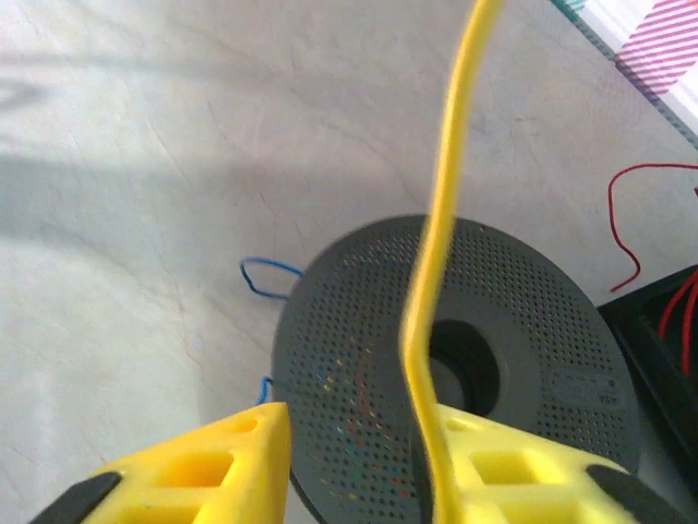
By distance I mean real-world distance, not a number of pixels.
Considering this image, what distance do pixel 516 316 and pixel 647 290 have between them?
113mm

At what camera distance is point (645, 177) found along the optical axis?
0.43 metres

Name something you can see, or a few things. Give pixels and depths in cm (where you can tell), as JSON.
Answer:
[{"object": "spool", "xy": [360, 317], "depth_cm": 23.2}, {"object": "thin blue wire", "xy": [262, 273]}, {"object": "worktop", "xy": [131, 218], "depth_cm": 31.9}]

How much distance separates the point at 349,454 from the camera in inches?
7.75

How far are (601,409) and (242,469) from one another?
0.23 meters

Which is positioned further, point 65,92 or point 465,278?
point 65,92

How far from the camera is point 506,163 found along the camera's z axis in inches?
16.14

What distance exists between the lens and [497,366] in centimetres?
23.8

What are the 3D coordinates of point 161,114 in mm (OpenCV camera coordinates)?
(-160, -132, 376)

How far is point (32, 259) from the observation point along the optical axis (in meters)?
0.29

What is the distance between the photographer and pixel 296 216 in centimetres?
34.2

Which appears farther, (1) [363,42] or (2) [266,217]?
(1) [363,42]

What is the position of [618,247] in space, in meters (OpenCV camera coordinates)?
(0.244, -0.014, 0.377)

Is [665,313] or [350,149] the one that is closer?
[665,313]

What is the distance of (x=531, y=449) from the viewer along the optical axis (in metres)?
0.07

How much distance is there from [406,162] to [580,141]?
0.20 metres

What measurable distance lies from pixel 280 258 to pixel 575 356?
0.20 m

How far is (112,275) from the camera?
0.965ft
